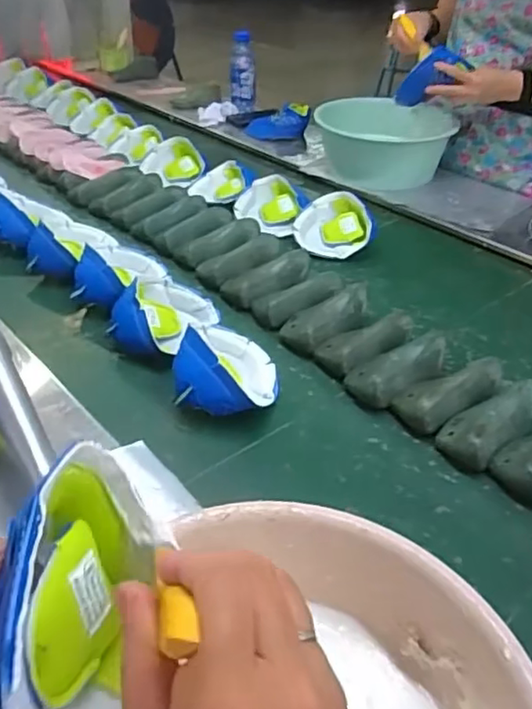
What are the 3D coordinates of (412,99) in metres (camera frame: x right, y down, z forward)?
(0.324, -0.562, 1.346)

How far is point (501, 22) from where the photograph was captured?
1248 mm

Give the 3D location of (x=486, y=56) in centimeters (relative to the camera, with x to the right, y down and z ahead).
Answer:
(47.7, -64.7, 131.4)

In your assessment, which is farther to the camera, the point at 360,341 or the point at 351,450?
the point at 360,341

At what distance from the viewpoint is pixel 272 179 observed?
124.4 centimetres

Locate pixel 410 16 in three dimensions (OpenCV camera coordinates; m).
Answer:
(0.330, -0.767, 1.373)

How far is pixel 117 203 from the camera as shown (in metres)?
1.24

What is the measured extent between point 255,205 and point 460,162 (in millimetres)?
531

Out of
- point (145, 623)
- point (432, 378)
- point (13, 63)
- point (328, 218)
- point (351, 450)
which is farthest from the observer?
point (13, 63)

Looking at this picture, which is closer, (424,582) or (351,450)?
(424,582)

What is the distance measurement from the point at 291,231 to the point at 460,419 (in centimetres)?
56.0

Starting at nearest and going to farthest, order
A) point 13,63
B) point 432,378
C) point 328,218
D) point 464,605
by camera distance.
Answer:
point 464,605, point 432,378, point 328,218, point 13,63

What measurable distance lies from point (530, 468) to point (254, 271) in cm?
50.8

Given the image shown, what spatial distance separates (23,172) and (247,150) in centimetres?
56.0

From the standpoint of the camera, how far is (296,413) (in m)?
0.79

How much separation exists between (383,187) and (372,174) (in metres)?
0.04

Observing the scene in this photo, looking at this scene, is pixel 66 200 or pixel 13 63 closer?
pixel 66 200

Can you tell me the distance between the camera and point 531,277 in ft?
3.61

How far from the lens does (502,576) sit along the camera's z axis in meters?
0.62

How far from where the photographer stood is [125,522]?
1.083ft

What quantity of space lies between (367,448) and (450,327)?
30.3cm

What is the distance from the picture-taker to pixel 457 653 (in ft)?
1.41

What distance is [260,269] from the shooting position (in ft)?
3.27
